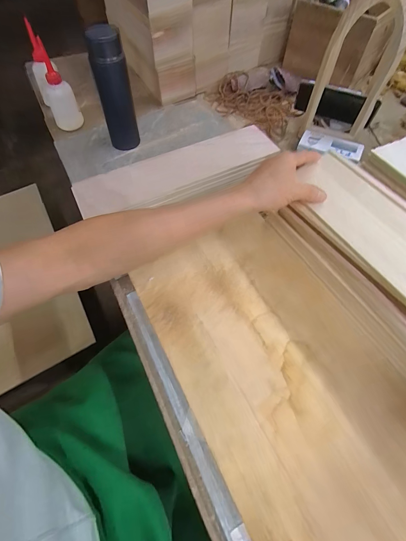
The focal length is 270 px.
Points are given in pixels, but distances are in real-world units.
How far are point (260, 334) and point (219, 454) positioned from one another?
0.15 m

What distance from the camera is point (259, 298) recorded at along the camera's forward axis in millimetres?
418

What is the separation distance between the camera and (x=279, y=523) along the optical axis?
0.992 ft

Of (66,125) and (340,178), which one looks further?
(66,125)

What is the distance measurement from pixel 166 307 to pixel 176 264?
0.245 feet

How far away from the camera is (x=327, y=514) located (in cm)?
30.4

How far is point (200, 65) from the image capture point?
63.9cm

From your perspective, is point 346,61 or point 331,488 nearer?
point 331,488

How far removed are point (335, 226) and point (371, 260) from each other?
0.198 ft

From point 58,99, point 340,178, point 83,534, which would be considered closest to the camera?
point 83,534

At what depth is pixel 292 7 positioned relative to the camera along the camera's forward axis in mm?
661

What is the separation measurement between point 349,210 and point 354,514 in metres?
0.33

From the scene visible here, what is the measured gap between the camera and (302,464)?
1.058 feet

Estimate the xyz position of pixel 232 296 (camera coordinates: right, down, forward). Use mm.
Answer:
(44, 36, 420)

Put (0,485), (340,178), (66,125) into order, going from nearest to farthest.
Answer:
(0,485) < (340,178) < (66,125)

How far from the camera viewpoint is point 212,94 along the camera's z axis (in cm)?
70.9

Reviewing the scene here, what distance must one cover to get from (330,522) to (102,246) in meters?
0.36

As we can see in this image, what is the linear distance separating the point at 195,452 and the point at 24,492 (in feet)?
0.56

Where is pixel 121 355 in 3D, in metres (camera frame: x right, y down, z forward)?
(-0.139, 0.140, 0.474)

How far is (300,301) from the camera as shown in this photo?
0.41m

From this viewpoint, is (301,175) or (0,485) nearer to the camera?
(0,485)

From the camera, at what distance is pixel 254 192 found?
0.32 metres

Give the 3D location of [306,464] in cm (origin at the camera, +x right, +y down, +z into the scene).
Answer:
(11.1, 20.7, 32.2)
